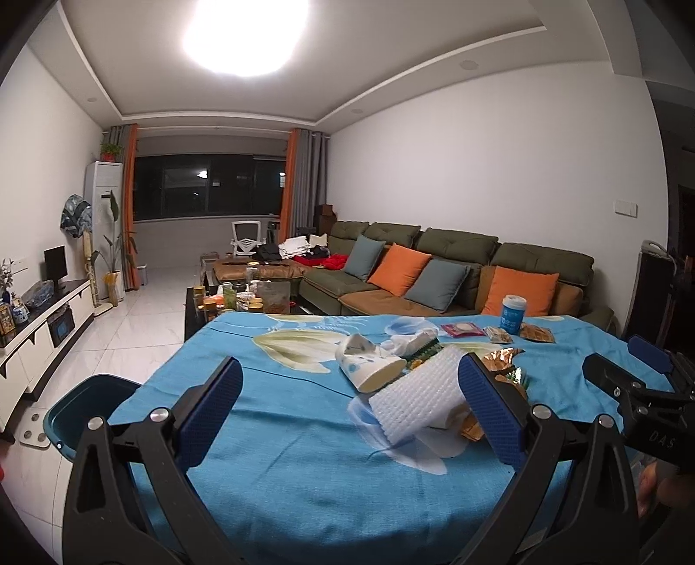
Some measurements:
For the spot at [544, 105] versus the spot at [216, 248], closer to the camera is the spot at [544, 105].
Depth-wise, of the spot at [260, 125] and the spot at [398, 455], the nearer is the spot at [398, 455].
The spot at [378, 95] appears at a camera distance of 2.29 m.
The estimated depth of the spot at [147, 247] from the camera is 3.48 m.
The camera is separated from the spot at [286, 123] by 3.10 m.
